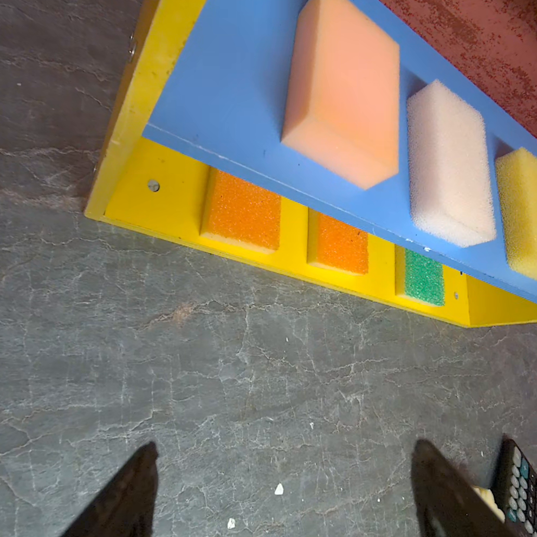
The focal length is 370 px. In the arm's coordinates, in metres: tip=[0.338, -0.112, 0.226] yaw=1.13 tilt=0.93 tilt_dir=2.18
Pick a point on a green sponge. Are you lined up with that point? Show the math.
Green sponge: at (416, 271)
Spot straight below the gripper: (113, 410)
Gap right in the picture ≈ 0.321 m
Gap up in the picture ≈ 0.136 m
Picture right, in the arm's axes = (cos(yaw), sin(yaw)) = (cos(1.13), sin(1.13)) = (0.427, 0.904)
Picture up, in the arm's axes = (-sin(yaw), cos(yaw)) = (-0.904, 0.427)
Move = gap right · picture right + gap up · picture up = 0.321 · (0.427, 0.904) + 0.136 · (-0.904, 0.427) = (0.014, 0.348) m
New position = tip + move = (0.338, -0.112) + (0.014, 0.348) = (0.352, 0.236) m
Length of the move = √(0.014² + 0.348²) = 0.348 m
Lined up (within 0.02 m)? 0.348 ≥ 0.02, so no
